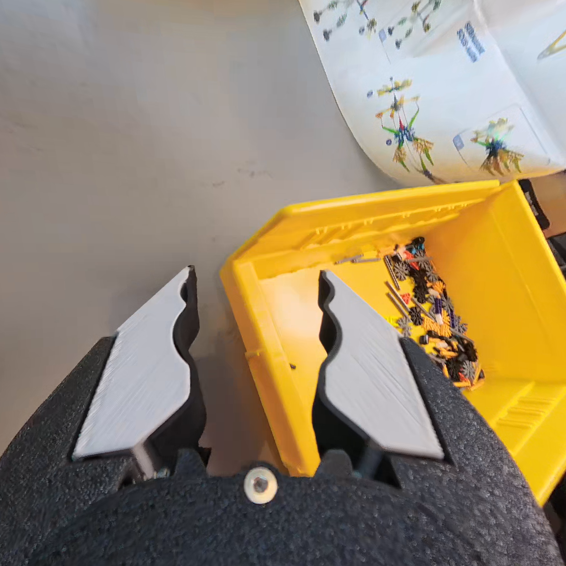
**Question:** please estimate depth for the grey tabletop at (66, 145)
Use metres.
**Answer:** About 0.202 metres from the camera.

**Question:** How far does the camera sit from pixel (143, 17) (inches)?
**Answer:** Depth: 10.7 inches.

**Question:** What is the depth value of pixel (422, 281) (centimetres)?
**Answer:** Maybe 34.6 centimetres.

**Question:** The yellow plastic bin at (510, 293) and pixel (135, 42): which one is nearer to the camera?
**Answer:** Pixel (135, 42) is the nearer one.

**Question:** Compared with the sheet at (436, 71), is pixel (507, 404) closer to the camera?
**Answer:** Yes.

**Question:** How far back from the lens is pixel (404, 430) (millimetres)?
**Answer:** It's 66 millimetres away.

